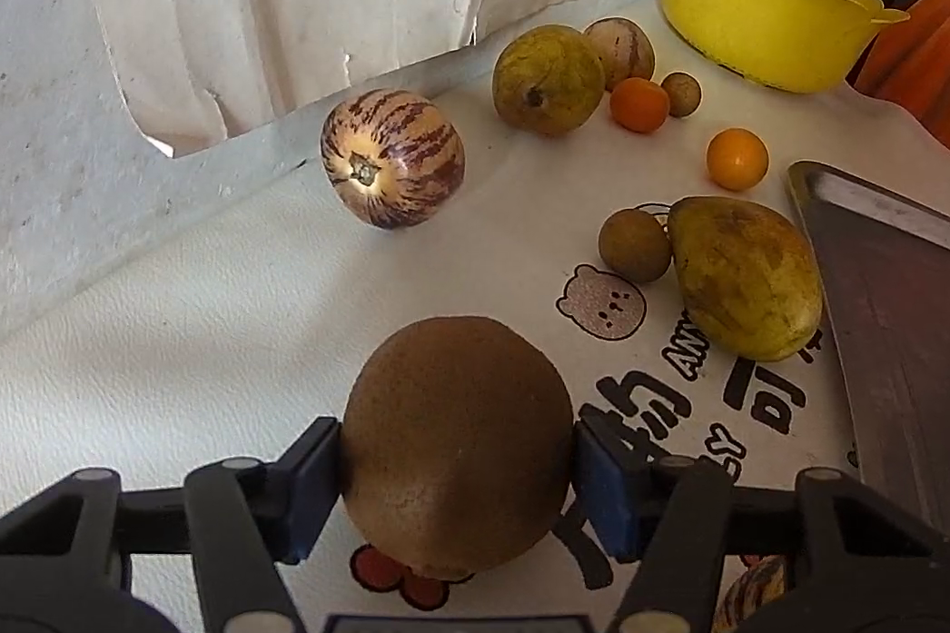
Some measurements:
Operator: Based on this photo, what's the distance between the round brown fruit at (x=392, y=155) and the yellow bowl at (x=791, y=36)?
Robot: Somewhere around 35.1 centimeters.
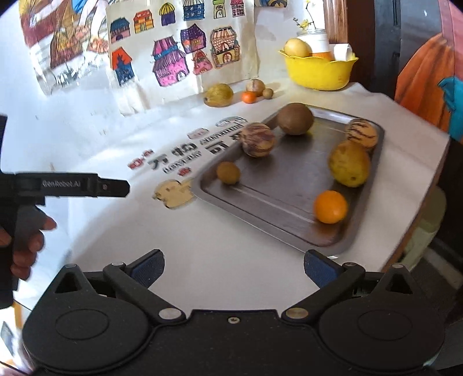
Operator: Based on this photo, what's the distance between the steel tray at (x=277, y=189) and the small brown fruit at (x=229, y=174)?
Robot: Somewhere around 6.3 centimeters.
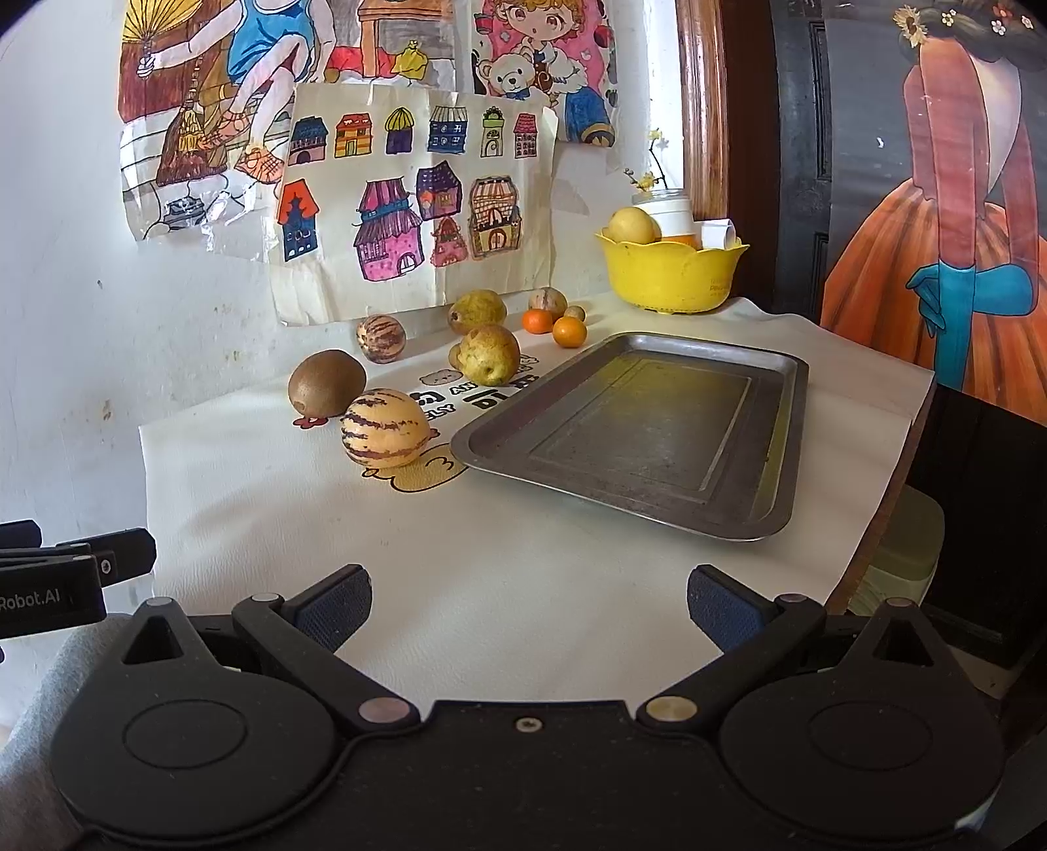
Operator: Based on this photo, what's the distance between the yellow bowl at (x=659, y=276) and the brown kiwi-like fruit at (x=328, y=380)?
Robot: Somewhere around 41.7 centimeters.
